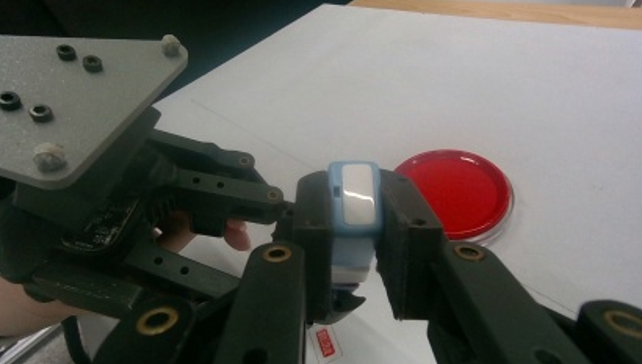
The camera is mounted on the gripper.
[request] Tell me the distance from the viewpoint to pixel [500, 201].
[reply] 204 mm
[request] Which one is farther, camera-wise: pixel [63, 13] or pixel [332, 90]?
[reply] pixel [63, 13]
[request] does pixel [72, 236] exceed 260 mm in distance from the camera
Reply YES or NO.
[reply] NO
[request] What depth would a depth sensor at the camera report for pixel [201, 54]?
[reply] 908 mm
